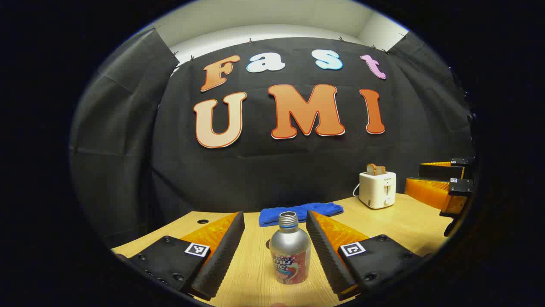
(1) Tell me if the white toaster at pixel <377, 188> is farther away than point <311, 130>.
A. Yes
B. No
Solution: B. No
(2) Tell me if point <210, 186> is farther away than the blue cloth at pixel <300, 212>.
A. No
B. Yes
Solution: B. Yes
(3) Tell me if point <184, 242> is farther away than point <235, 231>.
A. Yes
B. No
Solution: B. No
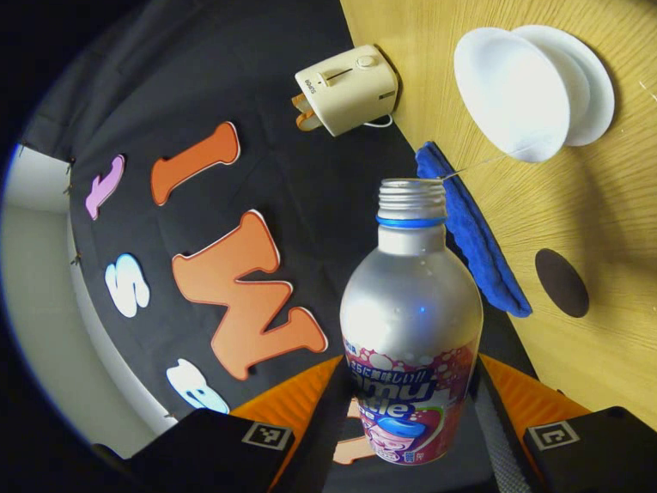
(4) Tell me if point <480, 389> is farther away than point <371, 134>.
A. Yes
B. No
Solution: B. No
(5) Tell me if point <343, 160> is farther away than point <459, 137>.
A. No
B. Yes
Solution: B. Yes
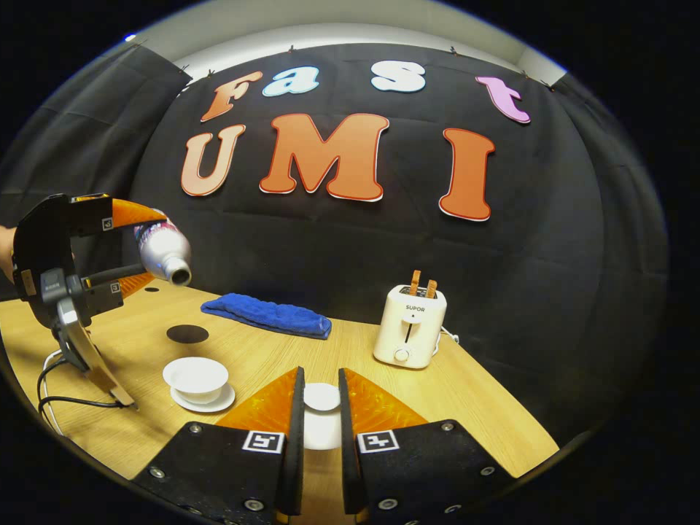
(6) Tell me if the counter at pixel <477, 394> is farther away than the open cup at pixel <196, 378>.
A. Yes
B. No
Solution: A. Yes
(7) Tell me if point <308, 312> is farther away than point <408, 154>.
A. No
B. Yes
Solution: B. Yes
